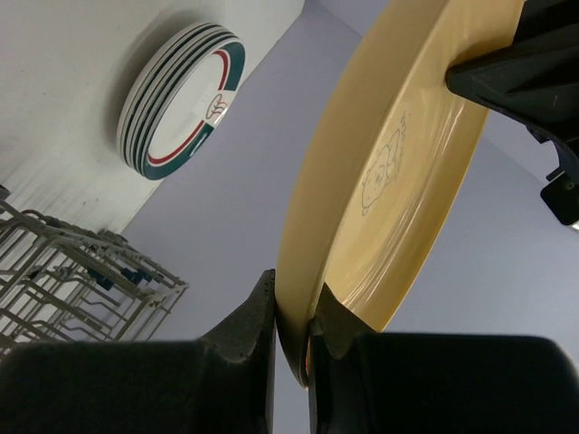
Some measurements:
The image puts pixel (493,80) at a depth of 19.1 centimeters.
The image puts pixel (215,269) at a depth of 66.3 centimeters.
The image puts pixel (49,56) at a depth of 25.5 centimeters.
The image puts pixel (312,169) at a depth of 9.8 centimeters.
The image puts pixel (434,316) at a depth of 70.8 centimeters.
